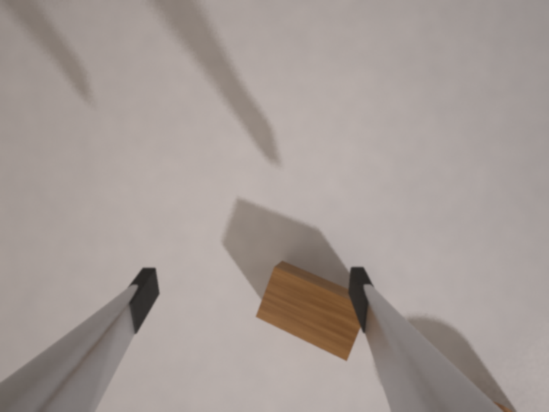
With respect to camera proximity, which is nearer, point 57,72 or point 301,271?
point 301,271

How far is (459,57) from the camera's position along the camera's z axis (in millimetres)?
166

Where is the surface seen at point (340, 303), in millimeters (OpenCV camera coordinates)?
(34, 50, 161)

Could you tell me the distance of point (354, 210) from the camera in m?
0.179

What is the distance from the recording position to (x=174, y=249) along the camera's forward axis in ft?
0.679

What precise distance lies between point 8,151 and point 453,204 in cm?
31.3

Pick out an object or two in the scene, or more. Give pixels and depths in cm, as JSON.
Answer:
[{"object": "block", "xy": [310, 309], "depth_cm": 16.5}]

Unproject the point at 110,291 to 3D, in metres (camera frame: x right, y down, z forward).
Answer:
(-0.115, 0.060, 0.219)

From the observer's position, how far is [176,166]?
0.207 meters

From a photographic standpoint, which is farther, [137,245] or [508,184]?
[137,245]

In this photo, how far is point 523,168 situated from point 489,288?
63mm

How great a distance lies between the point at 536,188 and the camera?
0.157 m

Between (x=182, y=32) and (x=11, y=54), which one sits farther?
(x=11, y=54)

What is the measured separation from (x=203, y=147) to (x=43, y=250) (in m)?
0.149

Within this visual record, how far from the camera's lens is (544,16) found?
157mm

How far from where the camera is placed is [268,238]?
0.191 meters

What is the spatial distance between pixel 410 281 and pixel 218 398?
0.459ft

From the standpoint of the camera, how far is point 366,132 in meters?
0.178
